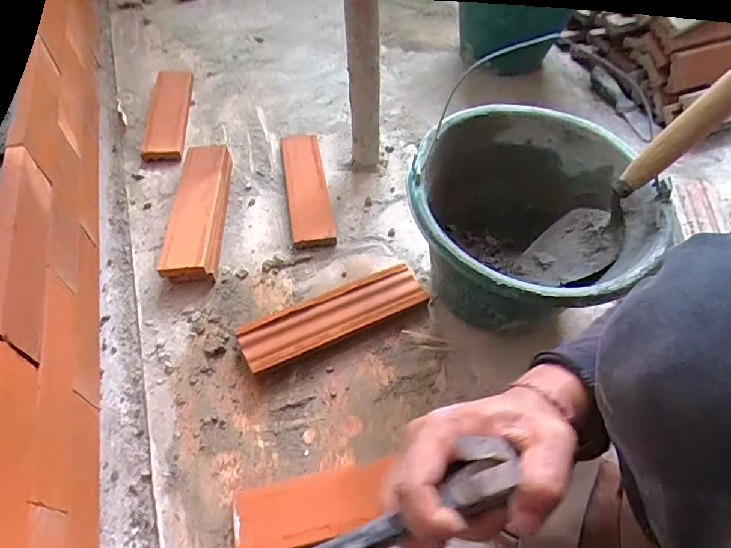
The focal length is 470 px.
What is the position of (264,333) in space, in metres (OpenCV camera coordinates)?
(-0.114, 0.067, 0.526)

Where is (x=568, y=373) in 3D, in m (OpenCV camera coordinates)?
(0.132, 0.065, 0.303)

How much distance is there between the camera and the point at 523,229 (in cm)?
60.3

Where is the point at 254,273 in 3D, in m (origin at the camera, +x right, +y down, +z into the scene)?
(-0.145, 0.000, 0.611)

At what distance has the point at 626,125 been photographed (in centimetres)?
80.4

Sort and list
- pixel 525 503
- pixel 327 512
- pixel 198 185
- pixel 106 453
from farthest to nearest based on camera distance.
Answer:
pixel 198 185 → pixel 106 453 → pixel 327 512 → pixel 525 503

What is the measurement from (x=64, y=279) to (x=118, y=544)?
0.892ft

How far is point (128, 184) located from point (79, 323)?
257mm

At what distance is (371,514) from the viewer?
436 millimetres

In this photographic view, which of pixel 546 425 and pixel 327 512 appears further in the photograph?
pixel 327 512

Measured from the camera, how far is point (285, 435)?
496 millimetres

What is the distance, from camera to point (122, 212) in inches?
26.42

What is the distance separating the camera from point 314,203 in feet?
2.10

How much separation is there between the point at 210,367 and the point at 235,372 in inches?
1.20

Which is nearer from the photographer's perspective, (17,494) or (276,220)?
(17,494)

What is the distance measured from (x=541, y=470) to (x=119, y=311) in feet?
1.74

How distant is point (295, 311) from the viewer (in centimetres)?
54.3

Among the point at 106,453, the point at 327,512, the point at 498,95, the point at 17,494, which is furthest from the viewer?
the point at 498,95

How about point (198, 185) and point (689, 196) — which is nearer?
point (198, 185)

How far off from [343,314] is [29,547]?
13.36 inches

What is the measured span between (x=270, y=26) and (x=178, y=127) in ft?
1.04

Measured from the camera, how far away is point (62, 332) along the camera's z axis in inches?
18.51

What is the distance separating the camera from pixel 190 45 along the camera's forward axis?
90.0cm
